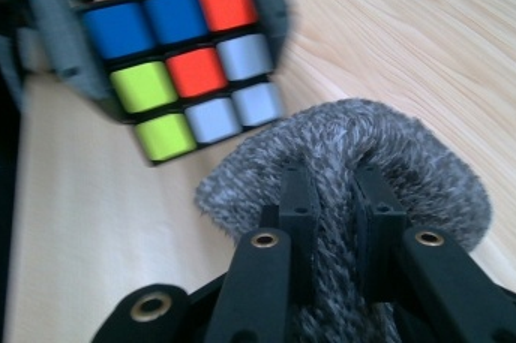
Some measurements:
What depth would a depth sensor at the camera report for the shaggy grey cloth at (347, 134), in centimetres? Tell me briefly. Answer: Approximately 9.3 centimetres.
What depth would a depth sensor at the camera report for the cube at (212, 119), in centimetres? Tell me briefly. Answer: Approximately 12.5 centimetres.
Could you tell me the width of the cube at (212, 119), in centimetres? Tell me briefly. Answer: 1.7 centimetres wide.
